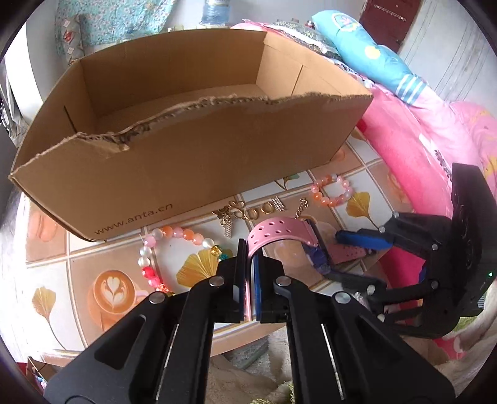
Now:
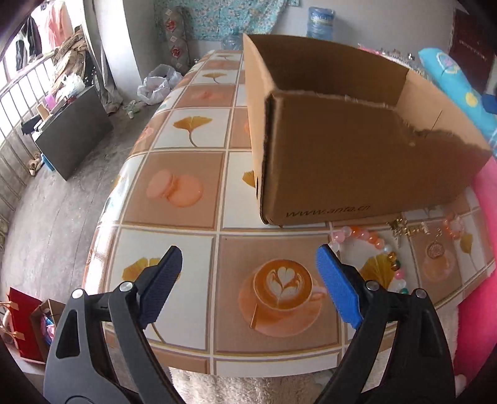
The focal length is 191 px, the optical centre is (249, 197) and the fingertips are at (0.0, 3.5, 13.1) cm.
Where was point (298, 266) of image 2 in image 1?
[121, 274]
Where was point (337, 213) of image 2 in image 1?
[149, 217]
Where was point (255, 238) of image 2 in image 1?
[90, 256]
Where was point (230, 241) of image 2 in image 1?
[76, 261]
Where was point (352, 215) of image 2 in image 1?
[170, 214]
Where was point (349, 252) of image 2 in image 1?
[166, 253]
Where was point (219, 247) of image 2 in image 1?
[70, 269]
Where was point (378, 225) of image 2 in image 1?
[202, 217]
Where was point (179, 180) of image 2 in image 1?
[43, 219]
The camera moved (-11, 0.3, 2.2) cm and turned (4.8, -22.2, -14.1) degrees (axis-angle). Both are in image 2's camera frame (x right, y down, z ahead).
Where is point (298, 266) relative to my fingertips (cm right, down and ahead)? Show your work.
In image 1: (121, 274)
Lens distortion: too large to triangulate
Estimated depth ≈ 13.9 cm
Right of the camera ≈ 3.8 cm
Down from the camera ≈ 5.4 cm
From the fingertips = (right, down, depth) − fingertips = (3.8, 5.4, 13.9) − (0.0, 3.5, 13.1) = (3.8, 1.9, 0.8) cm
Between the fingers? no
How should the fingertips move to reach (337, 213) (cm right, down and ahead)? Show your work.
In image 1: (149, 217)
Lens distortion: too large to triangulate
Estimated depth ≈ 14.5 cm
Right of the camera ≈ 7.2 cm
Down from the camera ≈ 1.3 cm
From the fingertips = (right, down, depth) − fingertips = (7.2, 1.3, 14.5) − (0.0, 3.5, 13.1) = (7.2, -2.2, 1.4) cm
Between the fingers? no
